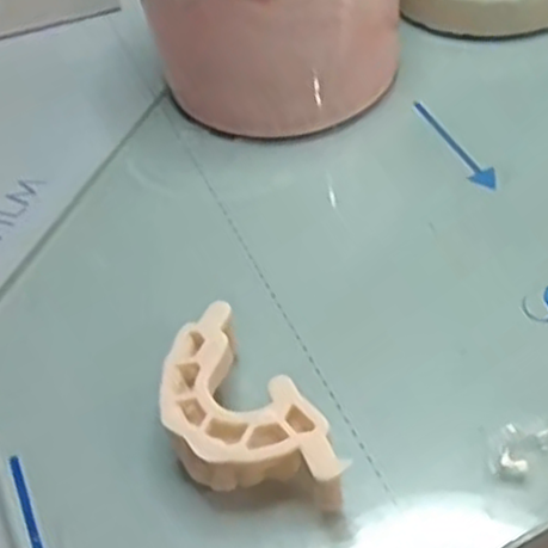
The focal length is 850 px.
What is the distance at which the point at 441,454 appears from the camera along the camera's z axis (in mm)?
195

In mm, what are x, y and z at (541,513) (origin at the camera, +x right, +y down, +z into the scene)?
(58, 52, 177)

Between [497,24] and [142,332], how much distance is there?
0.534 feet

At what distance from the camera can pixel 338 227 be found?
0.249 m

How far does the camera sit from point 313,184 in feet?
0.859

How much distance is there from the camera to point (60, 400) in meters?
0.221

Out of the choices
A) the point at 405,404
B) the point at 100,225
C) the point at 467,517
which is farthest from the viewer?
the point at 100,225

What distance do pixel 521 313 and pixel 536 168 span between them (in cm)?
5.7

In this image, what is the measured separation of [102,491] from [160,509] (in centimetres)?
1.6

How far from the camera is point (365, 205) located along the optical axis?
0.253 meters

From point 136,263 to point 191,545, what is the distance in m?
0.091

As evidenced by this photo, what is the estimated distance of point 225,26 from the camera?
247mm

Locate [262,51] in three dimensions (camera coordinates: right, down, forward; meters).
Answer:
(-0.003, -0.064, 0.249)

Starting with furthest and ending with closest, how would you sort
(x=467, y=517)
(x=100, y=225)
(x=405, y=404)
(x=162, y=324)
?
(x=100, y=225) → (x=162, y=324) → (x=405, y=404) → (x=467, y=517)

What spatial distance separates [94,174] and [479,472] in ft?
0.525

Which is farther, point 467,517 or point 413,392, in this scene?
point 413,392

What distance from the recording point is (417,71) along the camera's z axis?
0.288 meters

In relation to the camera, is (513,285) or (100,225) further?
(100,225)

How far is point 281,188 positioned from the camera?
0.263 m

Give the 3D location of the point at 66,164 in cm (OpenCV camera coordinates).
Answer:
(-6.8, -3.6, 28.9)

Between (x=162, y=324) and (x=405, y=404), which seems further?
(x=162, y=324)

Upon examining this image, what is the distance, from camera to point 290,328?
22.6 centimetres

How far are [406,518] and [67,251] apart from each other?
5.20 inches
